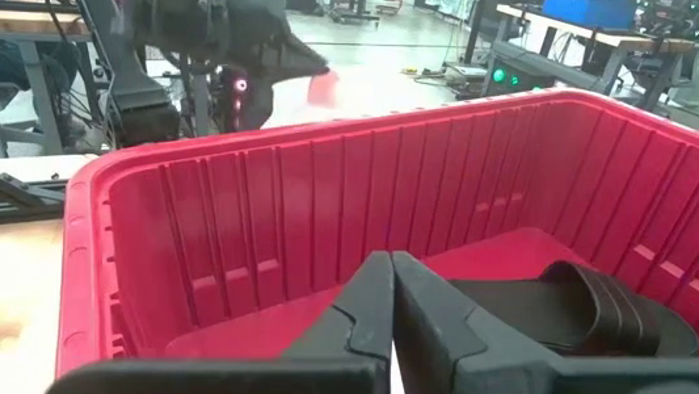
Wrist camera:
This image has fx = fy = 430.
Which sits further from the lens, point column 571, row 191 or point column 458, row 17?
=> point column 458, row 17
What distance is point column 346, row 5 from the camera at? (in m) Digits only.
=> 5.71
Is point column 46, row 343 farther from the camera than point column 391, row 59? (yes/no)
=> no
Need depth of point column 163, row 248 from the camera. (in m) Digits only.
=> 0.38
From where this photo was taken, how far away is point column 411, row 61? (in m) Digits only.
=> 4.49
